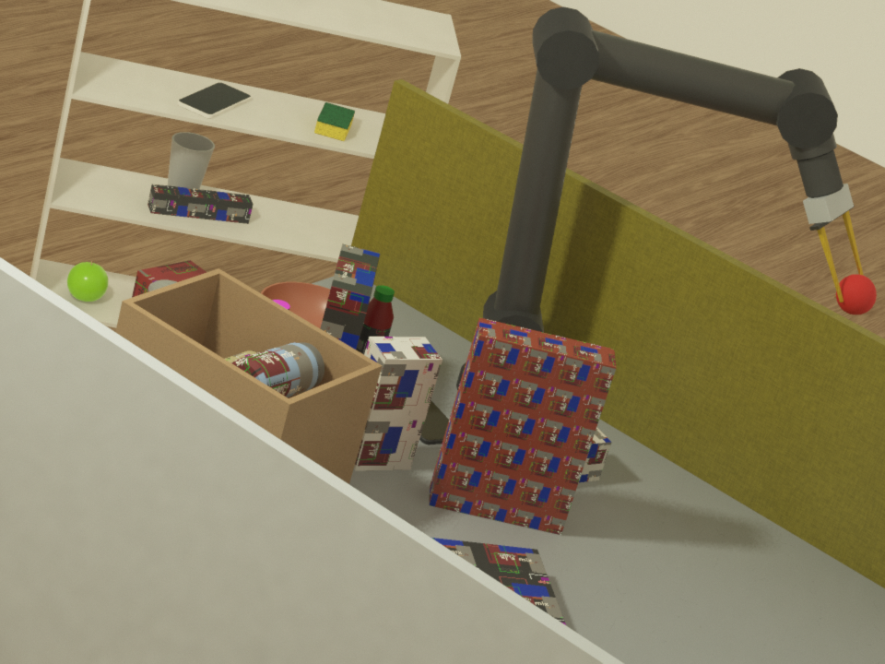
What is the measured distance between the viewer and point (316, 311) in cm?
373.4

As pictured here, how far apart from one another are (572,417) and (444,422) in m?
0.327

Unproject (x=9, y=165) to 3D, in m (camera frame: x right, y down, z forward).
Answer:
(-1.110, -0.427, 6.034)

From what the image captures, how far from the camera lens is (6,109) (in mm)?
6333

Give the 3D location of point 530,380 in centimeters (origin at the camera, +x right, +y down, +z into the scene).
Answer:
(12.1, 6.7, 323.6)

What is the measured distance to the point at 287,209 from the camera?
4.594m

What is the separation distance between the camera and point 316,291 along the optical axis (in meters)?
3.740

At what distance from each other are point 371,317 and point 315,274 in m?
2.362

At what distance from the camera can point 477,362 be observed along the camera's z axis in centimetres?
322.5

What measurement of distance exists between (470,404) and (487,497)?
0.152 metres

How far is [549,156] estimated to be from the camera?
11.301 ft

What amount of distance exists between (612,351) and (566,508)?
0.787ft

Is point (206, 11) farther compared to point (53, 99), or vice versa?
point (206, 11)

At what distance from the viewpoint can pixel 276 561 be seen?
2637 mm

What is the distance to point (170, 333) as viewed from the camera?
3125 millimetres

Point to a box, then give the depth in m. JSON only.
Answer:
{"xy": [521, 426], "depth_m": 3.270}

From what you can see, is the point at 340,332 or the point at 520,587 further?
the point at 340,332

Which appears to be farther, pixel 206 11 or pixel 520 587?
pixel 206 11
